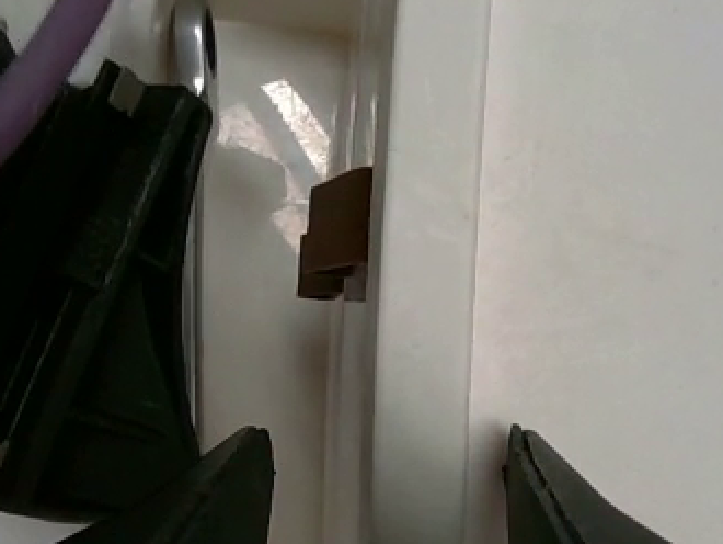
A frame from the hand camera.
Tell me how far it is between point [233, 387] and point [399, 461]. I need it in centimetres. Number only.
24.9
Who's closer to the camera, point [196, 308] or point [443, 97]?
point [443, 97]
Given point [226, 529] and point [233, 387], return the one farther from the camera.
point [233, 387]
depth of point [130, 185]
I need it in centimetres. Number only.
18.9
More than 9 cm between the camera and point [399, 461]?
yes
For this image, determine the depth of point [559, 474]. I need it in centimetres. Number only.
11.6
